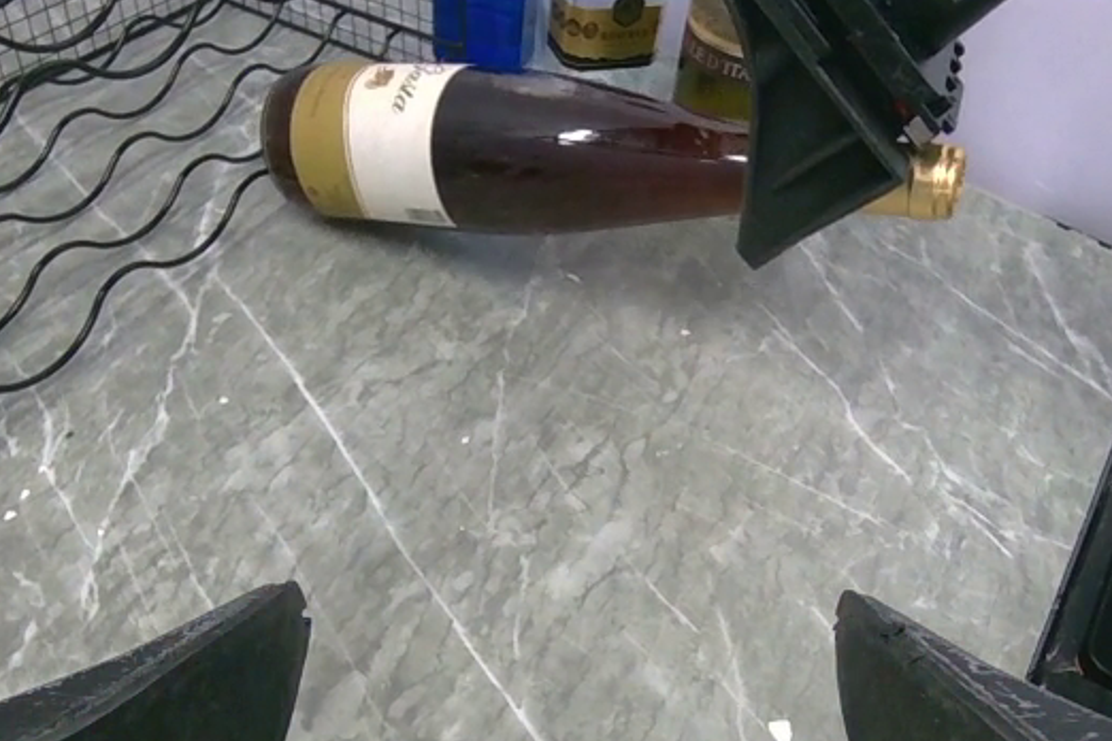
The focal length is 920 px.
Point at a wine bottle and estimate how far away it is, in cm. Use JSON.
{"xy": [459, 145], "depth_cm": 40.2}
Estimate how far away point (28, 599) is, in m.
0.332
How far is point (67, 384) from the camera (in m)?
0.396
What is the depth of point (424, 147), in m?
0.407
